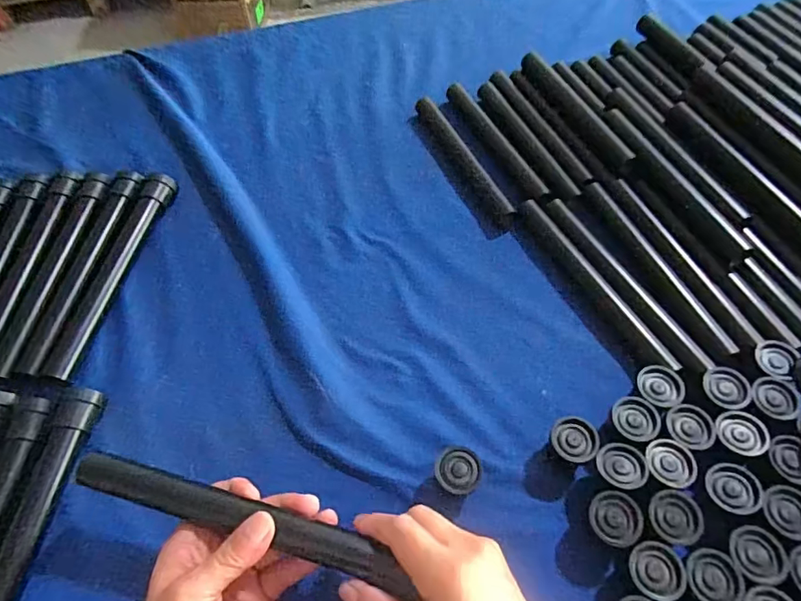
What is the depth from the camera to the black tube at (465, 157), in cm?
58.6
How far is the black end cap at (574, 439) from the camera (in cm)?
39.6
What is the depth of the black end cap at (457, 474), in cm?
38.5
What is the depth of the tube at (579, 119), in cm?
58.4
